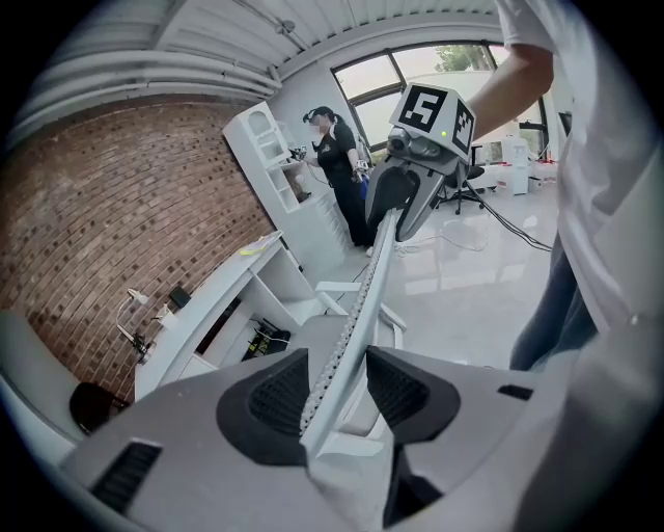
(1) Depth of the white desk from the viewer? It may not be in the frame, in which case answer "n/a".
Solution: ~0.88 meters
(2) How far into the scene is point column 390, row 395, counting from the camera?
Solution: ~0.08 meters
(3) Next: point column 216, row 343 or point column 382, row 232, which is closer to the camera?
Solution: point column 382, row 232
